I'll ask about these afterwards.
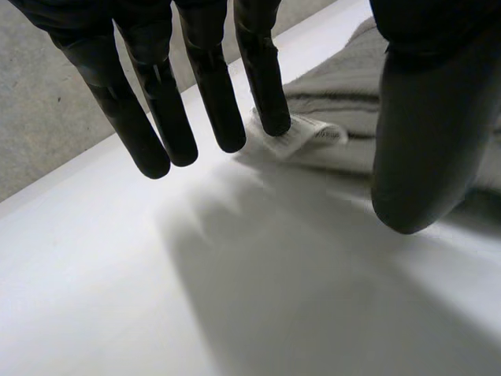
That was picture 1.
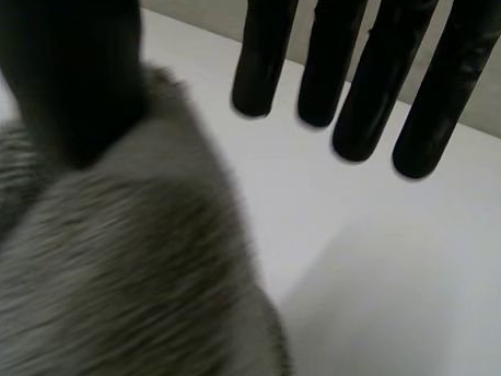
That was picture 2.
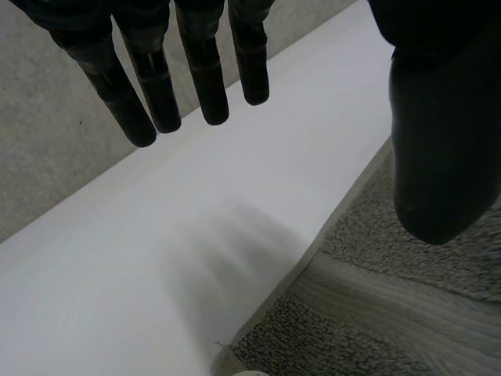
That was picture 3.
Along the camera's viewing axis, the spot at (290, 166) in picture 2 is 19.1 inches out.
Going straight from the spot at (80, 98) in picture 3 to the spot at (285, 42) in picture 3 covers 18.6 inches.
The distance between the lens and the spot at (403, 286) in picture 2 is 14.6 inches.
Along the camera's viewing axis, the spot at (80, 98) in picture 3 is 21.8 inches out.
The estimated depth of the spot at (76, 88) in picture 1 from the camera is 22.0 inches.
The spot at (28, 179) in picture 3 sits 21.5 inches from the camera.
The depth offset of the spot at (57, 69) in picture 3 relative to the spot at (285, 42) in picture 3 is -8.5 inches.
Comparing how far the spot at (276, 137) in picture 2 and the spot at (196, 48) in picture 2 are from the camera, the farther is the spot at (196, 48) in picture 2.
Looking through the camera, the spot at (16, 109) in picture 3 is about 20.1 inches away.
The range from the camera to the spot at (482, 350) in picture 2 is 12.8 inches.
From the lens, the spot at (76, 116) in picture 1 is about 22.5 inches away.
